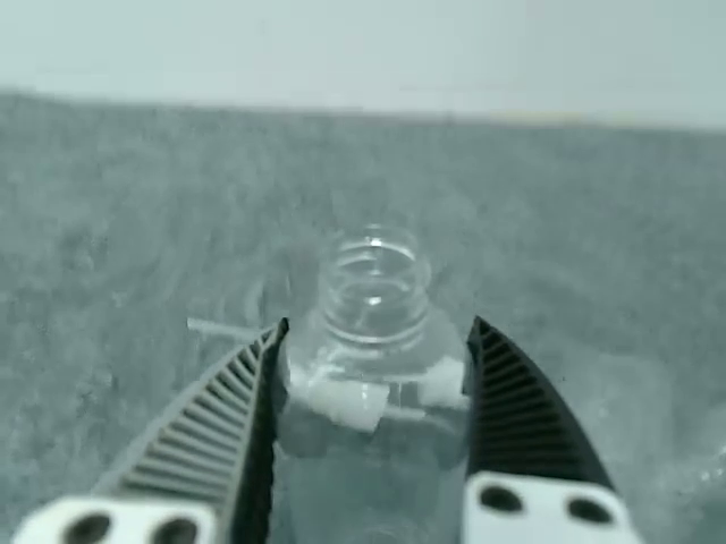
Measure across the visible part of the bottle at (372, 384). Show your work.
Real span: about 4.1 cm
Endpoints: (283, 384), (463, 384)
Span in pixels = 463 - 283 = 180 px
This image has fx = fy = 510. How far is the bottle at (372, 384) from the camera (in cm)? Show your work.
Distance = focal length * real span / span in pixels = 510 * 4.1 / 180 = 11.6 cm
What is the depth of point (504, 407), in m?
0.098
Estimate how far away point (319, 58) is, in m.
0.301
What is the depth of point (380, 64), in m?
0.308
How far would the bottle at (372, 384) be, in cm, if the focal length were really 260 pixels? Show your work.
Distance = focal length * real span / span in pixels = 260 * 4.1 / 180 = 5.9 cm
